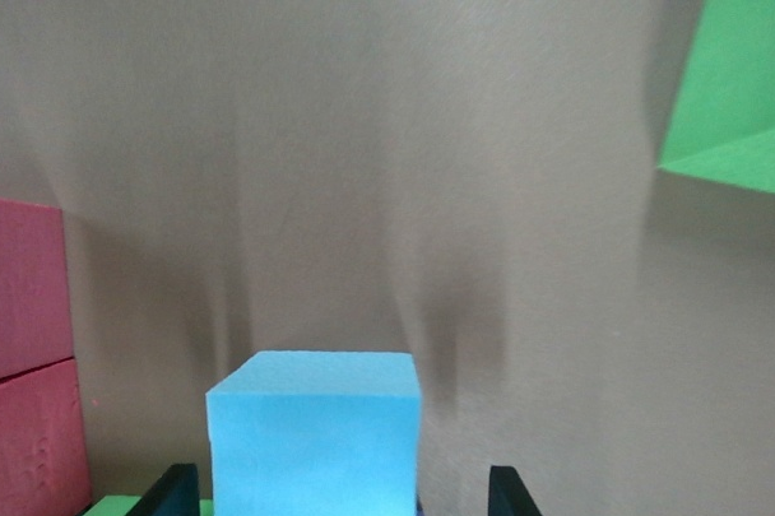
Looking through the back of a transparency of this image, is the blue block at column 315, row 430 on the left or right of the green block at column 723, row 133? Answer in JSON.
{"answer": "right"}

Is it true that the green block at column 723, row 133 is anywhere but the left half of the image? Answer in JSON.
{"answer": "yes"}

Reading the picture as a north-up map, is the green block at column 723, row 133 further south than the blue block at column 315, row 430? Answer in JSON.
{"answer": "no"}

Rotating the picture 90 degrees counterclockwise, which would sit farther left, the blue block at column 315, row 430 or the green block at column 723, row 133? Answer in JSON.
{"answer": "the green block"}

